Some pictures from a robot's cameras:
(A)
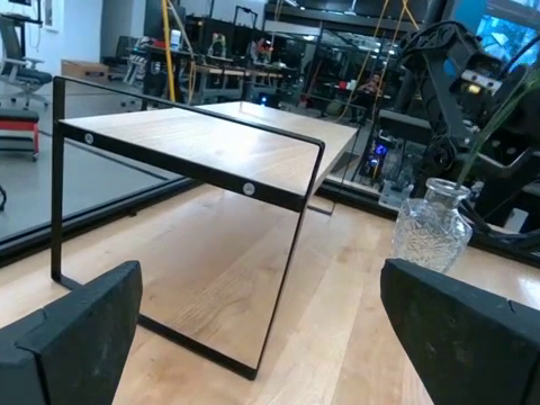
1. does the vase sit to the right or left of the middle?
right
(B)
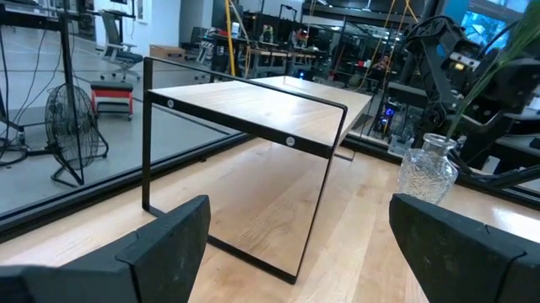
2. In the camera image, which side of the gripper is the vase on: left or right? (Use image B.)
right
